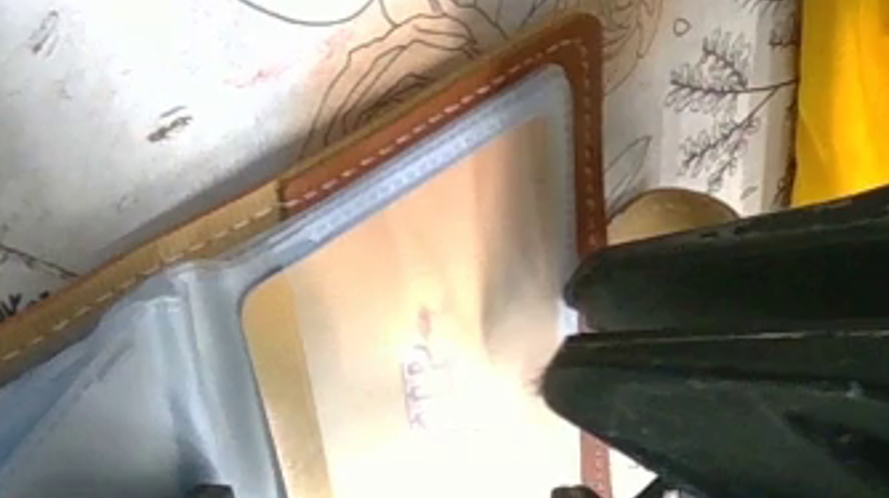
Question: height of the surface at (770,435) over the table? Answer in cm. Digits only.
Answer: 5.0

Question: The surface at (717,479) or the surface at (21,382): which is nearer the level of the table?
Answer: surface at (21,382)

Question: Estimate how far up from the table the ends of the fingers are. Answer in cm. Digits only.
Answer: 1.9

